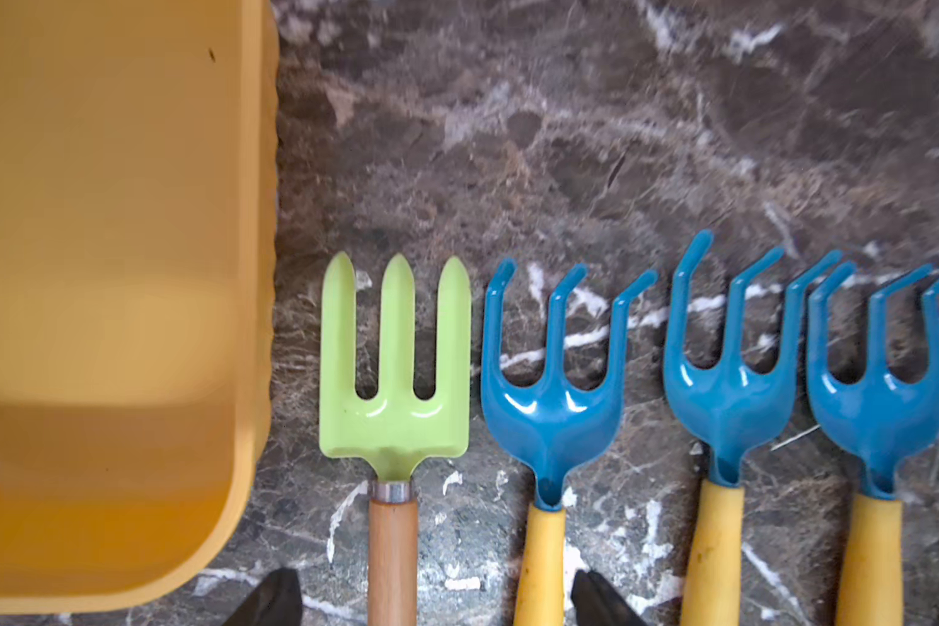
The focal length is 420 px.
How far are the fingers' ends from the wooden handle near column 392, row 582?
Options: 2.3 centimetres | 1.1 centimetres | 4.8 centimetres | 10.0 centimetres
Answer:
10.0 centimetres
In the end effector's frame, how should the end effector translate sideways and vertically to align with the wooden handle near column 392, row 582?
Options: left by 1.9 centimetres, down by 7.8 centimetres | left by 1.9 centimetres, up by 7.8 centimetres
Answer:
left by 1.9 centimetres, down by 7.8 centimetres
